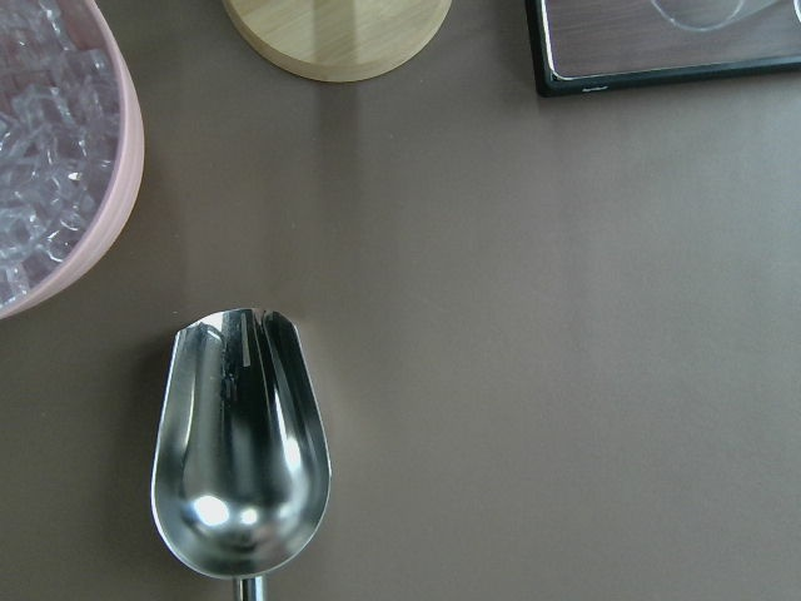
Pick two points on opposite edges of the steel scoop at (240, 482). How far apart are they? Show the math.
Real size ≈ 14.6 cm
Opposite edges: (227, 577), (265, 312)
Size in the image = √((265 - 227)² + (577 - 312)²) = 268 px
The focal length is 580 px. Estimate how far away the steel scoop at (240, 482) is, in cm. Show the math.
Depth = focal length × real size / size in the image = 580 × 14.6 / 268 = 31.6 cm
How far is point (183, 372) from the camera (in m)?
0.330
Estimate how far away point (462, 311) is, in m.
0.361
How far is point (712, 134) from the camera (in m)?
0.371
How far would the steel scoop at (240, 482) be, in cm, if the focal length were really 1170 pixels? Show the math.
Depth = focal length × real size / size in the image = 1170 × 14.6 / 268 = 63.7 cm
